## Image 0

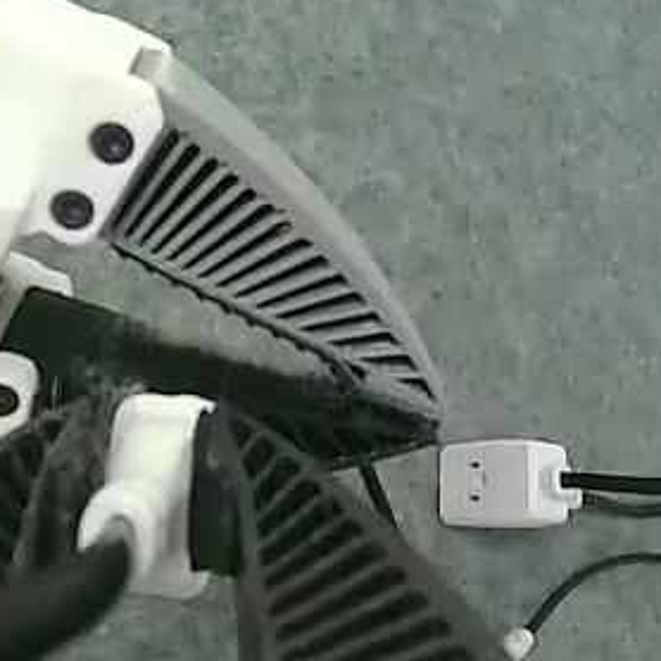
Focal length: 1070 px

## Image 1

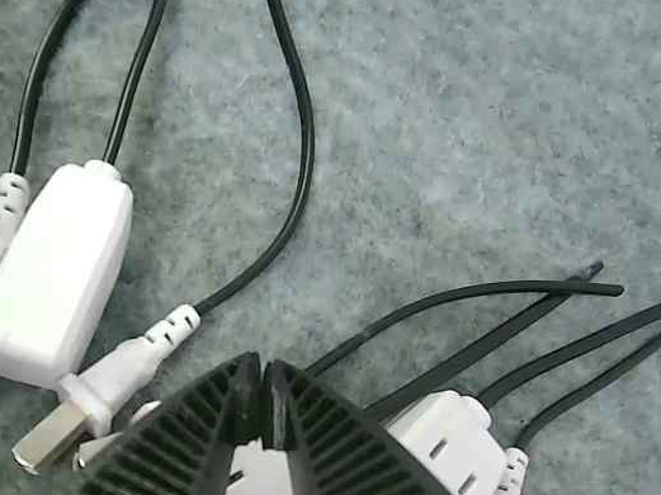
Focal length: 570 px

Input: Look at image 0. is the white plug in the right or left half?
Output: right
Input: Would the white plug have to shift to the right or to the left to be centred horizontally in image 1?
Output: right
